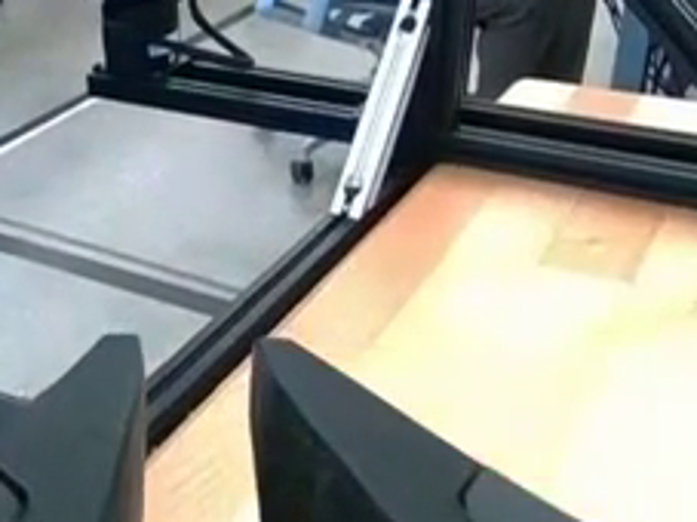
Along the optical axis, what's the offset from the surface at 686,336 to the surface at 50,360, in centimetres?

By about 132.4 cm.

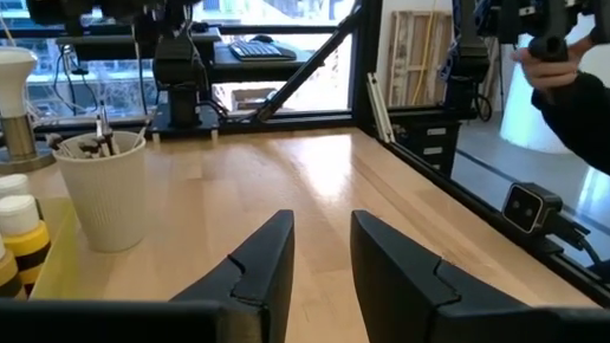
Along the optical axis, what's the offset from the surface at 376,21 to the surface at 449,134, in centimetres?

By about 13.9 cm.

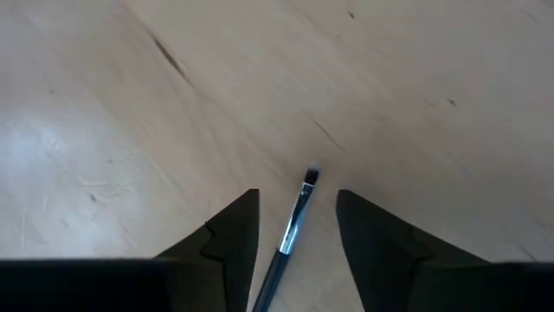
Along the optical axis, what's the offset from the surface at 360,119 to the surface at 129,57, in centimetres?

By about 3.0 cm.

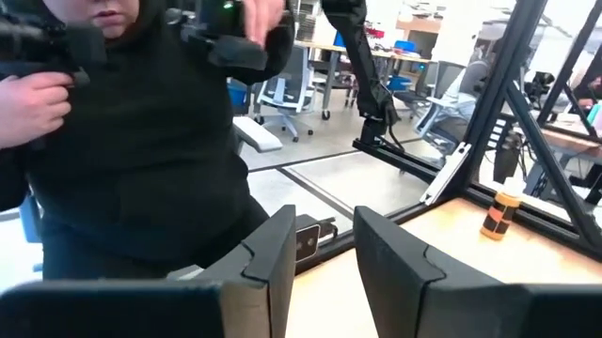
Along the optical axis, what's the offset from the surface at 150,99 to the surface at 453,226, in centimetres?

By about 8.5 cm.

